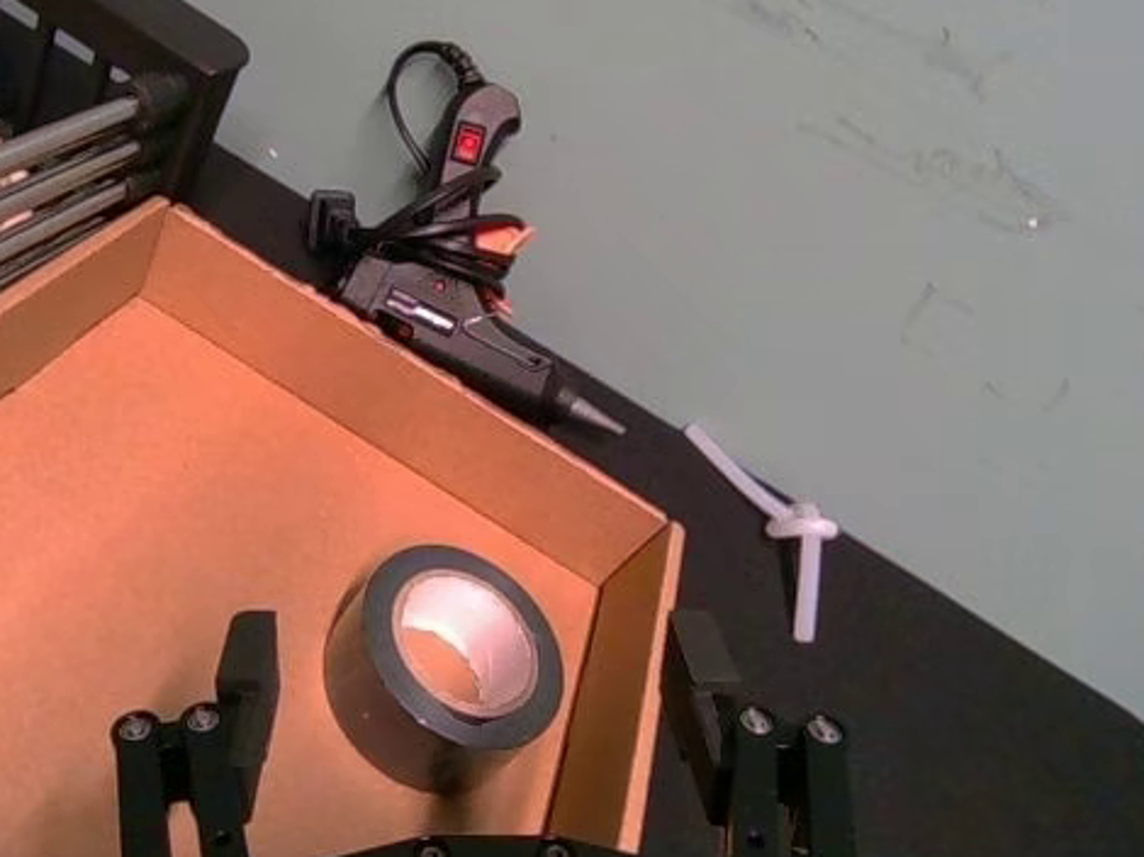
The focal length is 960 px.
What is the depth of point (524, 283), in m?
0.414
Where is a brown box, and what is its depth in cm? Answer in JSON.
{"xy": [3, 551], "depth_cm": 24.2}
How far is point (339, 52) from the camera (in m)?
0.393
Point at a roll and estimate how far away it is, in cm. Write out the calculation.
Pixel: (441, 648)
Edge pixels: (349, 738), (529, 594)
Size in the image = sqrt((529 - 349)^2 + (738 - 594)^2) = 231 px
Real size: about 6.2 cm
Depth = focal length * real size / size in the image = 960 * 6.2 / 231 = 25.8 cm
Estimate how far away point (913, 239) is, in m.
0.353
